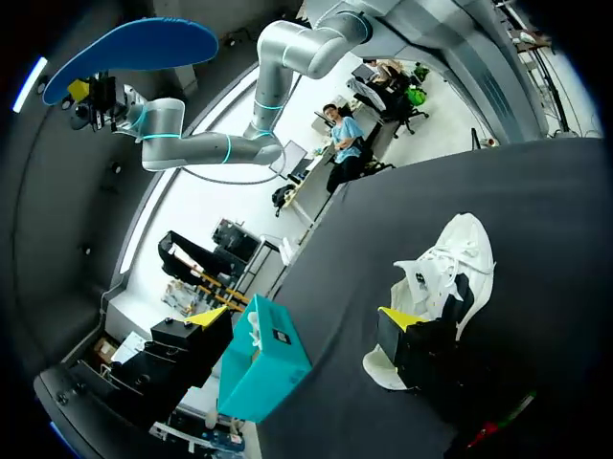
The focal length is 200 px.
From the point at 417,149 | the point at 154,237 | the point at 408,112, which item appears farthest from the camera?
the point at 154,237

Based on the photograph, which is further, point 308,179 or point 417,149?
point 308,179

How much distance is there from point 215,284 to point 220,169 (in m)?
1.788

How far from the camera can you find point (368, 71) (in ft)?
10.639

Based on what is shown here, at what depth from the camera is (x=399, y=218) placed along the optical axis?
48.7cm

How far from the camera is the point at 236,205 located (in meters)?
3.051

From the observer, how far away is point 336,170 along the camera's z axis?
2.276m

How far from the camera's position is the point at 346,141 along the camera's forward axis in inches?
84.64

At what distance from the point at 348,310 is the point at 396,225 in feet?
0.812

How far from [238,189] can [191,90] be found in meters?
1.843

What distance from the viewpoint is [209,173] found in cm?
289.3

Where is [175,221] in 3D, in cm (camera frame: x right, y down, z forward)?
(-211.4, -21.3, 283.0)

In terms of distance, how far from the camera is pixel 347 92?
3290mm

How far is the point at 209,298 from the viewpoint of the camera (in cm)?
264.2

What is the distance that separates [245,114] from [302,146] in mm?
1159

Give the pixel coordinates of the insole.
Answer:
(129,49)

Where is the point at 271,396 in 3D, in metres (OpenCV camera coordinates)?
(-0.088, 0.429, 0.403)

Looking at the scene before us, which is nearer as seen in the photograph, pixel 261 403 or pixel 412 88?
pixel 261 403
